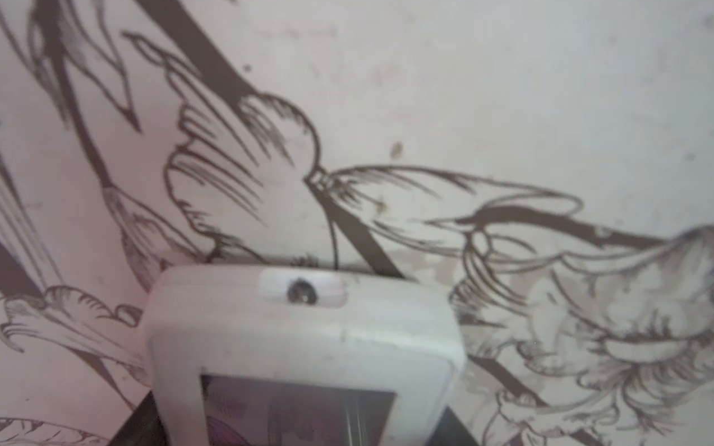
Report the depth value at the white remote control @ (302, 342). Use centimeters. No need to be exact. Around 6 centimeters.
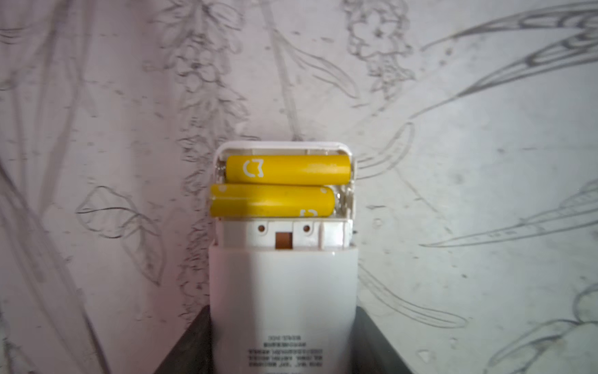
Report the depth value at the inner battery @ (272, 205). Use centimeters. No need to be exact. Around 8 centimeters.
